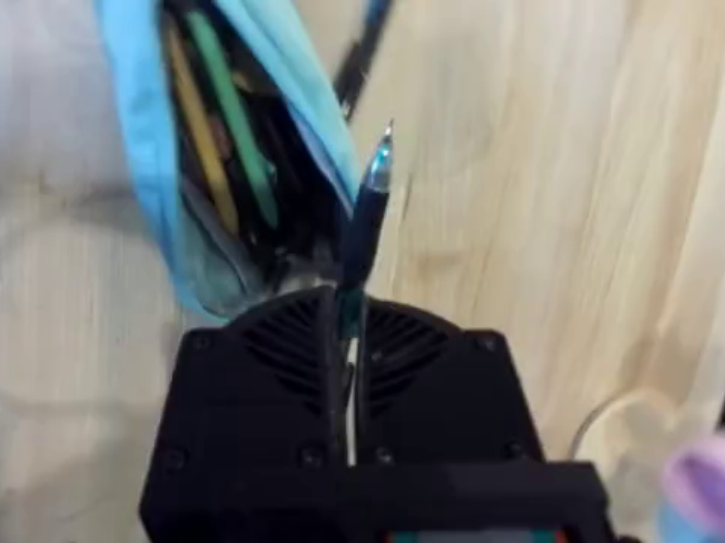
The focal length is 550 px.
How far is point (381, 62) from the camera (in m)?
0.333
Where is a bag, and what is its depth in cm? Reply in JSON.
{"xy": [230, 266], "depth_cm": 28.3}
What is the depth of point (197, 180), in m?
0.289
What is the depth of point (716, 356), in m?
0.453
